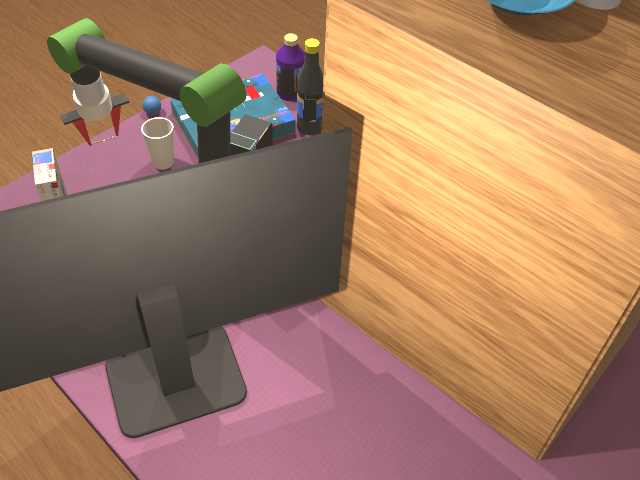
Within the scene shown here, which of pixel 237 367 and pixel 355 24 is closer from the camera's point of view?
pixel 355 24

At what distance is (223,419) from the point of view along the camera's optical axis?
129.8 centimetres

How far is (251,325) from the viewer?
4.659 feet

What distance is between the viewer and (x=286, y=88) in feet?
5.902

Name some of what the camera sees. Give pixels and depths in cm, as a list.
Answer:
- monitor [170, 274]: 111.6 cm

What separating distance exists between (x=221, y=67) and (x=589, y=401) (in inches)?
33.33

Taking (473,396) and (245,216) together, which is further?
(473,396)

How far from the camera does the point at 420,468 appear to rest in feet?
4.114

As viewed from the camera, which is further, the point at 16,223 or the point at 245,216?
the point at 245,216

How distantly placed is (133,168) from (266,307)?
574mm

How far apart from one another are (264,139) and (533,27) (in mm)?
713

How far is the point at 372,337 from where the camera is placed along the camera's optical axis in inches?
55.34

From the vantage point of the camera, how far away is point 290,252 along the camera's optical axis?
118.3cm

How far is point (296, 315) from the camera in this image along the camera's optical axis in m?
1.437

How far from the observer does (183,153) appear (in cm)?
170.3

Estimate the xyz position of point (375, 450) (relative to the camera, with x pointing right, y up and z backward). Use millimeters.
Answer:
(92, -350, -1271)

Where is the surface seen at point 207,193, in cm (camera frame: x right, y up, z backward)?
(-15.0, 6.2, -101.8)

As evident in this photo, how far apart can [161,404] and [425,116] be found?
680mm
